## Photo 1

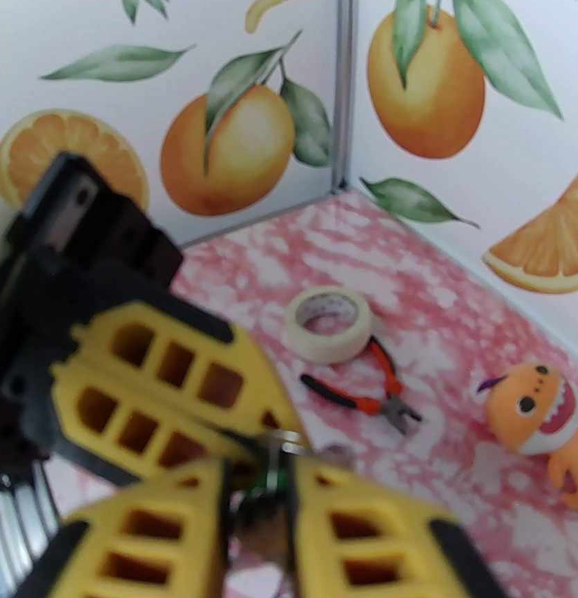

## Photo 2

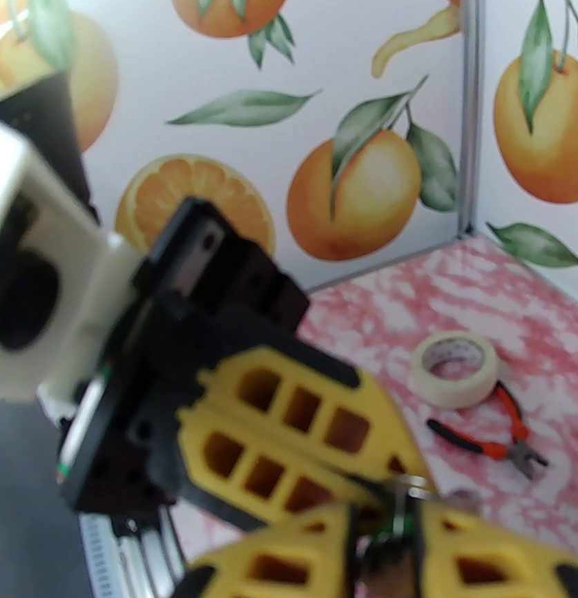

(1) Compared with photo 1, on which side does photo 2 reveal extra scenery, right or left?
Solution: left
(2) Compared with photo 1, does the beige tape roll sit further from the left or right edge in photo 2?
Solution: left
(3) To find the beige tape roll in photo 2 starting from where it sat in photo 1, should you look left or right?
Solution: right
